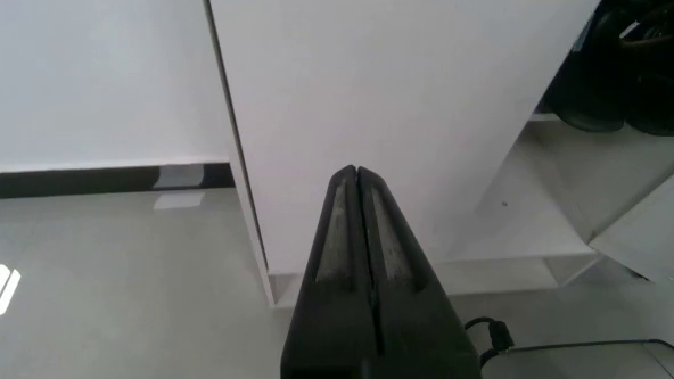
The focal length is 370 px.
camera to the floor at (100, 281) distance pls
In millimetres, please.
About 590 mm
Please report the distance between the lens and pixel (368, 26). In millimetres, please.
About 248 mm
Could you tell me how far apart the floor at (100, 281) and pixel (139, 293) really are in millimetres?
About 72 mm
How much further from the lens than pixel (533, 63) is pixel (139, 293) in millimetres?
About 300 mm
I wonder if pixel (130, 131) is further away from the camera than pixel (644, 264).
Yes
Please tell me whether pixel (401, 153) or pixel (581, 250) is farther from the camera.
Pixel (581, 250)
